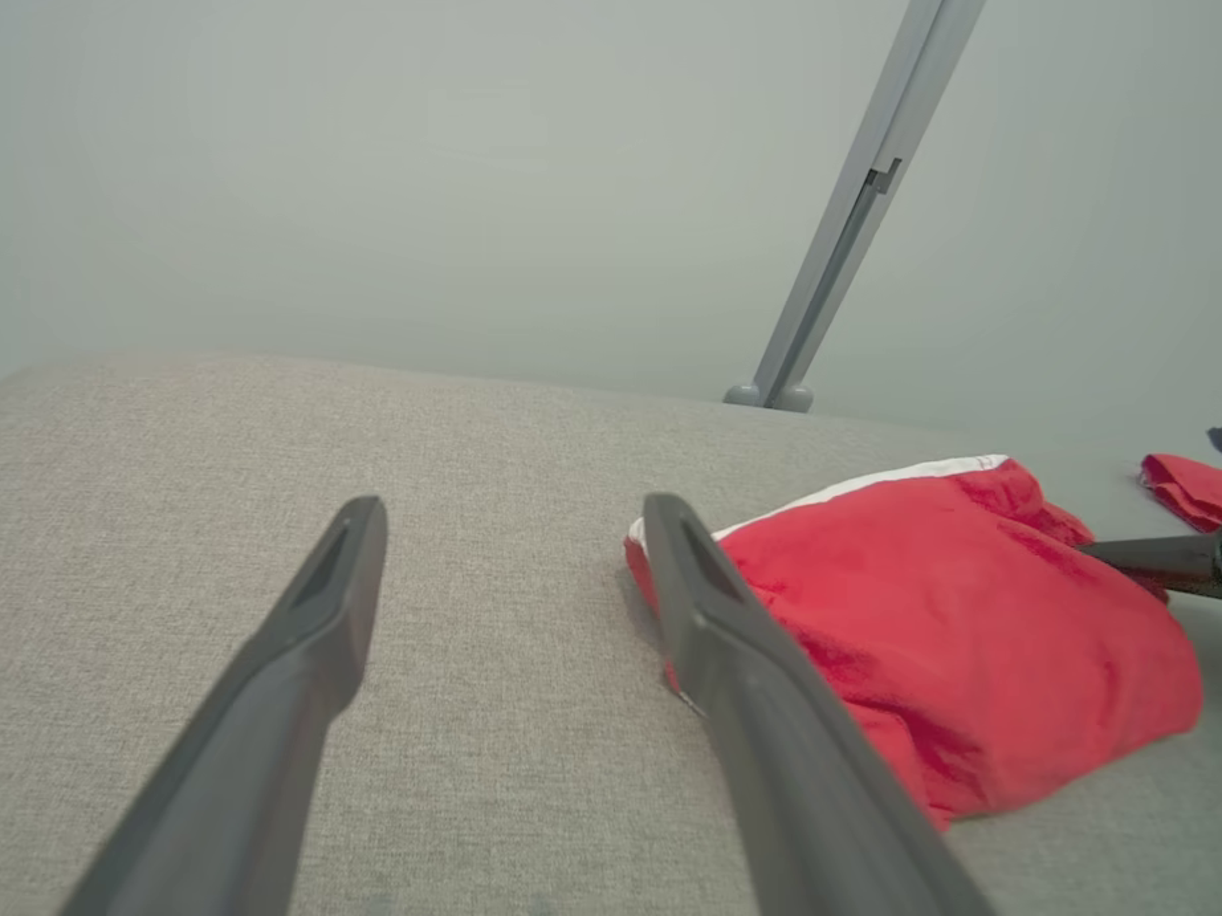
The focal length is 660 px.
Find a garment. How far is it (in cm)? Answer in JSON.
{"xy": [998, 652], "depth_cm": 26.1}
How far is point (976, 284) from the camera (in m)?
0.74
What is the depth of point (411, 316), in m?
0.71
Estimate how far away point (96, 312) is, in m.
0.69
